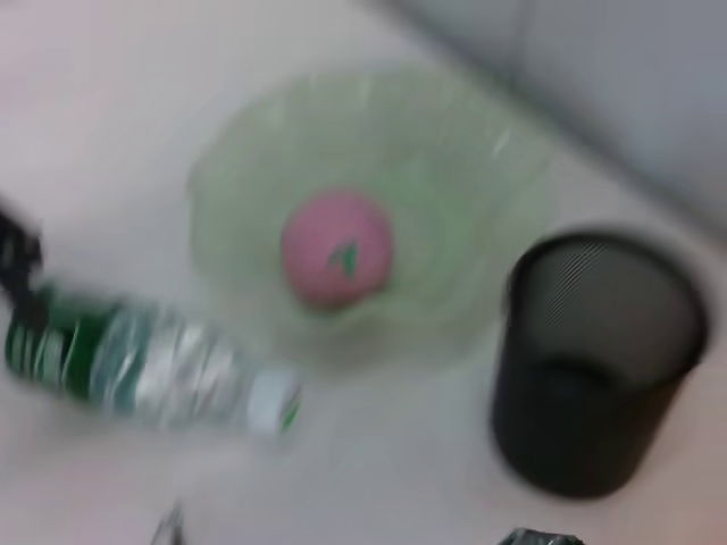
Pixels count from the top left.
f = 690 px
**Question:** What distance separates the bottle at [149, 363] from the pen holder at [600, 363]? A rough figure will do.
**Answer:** 0.22m

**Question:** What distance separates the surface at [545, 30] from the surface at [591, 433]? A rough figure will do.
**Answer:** 0.32m

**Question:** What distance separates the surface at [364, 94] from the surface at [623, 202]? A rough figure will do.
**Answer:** 0.19m

